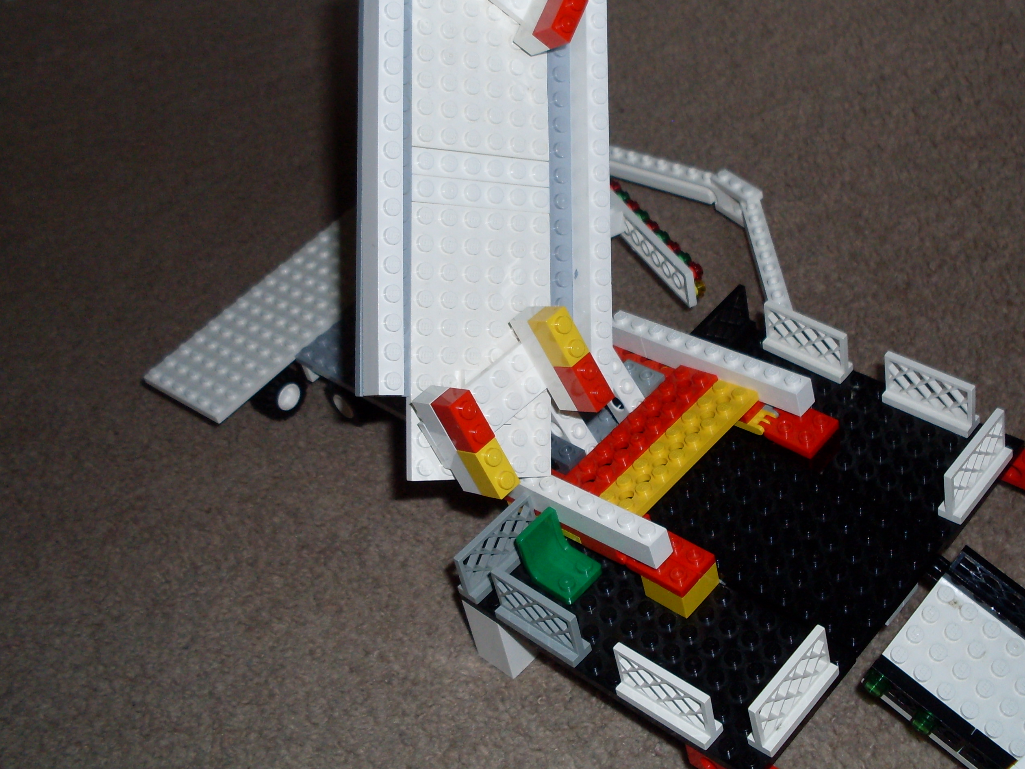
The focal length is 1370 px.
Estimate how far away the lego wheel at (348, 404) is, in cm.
54.6
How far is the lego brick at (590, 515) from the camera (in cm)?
42.0
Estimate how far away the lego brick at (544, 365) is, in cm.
40.8
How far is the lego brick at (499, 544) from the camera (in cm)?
43.2
